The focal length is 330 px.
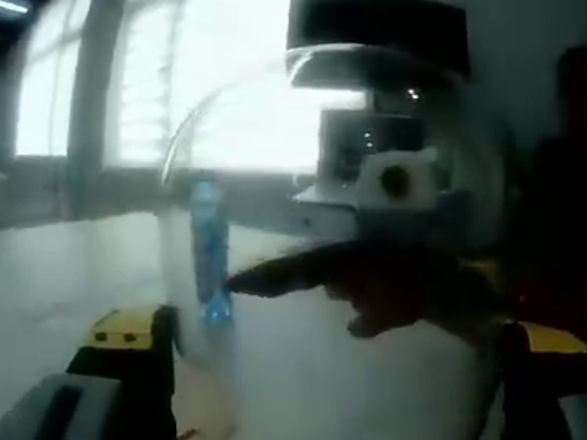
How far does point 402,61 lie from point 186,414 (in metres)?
1.038

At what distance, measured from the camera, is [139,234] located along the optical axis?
93.7cm

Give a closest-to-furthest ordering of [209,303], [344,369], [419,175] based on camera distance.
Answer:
[419,175], [344,369], [209,303]

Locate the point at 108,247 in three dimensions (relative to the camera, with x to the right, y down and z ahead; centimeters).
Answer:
(-49.1, 8.6, 77.6)

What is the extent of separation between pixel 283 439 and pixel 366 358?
0.160 m

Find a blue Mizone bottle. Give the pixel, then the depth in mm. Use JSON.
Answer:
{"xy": [211, 248], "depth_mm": 457}

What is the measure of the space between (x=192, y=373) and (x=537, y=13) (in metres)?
1.539

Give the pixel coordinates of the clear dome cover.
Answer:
[308,202]

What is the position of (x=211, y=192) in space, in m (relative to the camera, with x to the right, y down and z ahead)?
(-0.117, -0.036, 0.461)

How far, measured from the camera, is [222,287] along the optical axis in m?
0.463

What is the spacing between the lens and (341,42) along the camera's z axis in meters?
0.891

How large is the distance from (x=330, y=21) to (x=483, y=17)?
675 millimetres

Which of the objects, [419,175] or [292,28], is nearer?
[419,175]

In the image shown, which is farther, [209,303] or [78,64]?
[78,64]

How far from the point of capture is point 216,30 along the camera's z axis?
1.537m

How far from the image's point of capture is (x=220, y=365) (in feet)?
1.136

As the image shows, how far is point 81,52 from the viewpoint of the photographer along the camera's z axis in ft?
7.221

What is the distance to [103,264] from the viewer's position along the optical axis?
2.109ft

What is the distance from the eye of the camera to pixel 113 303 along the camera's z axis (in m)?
0.469
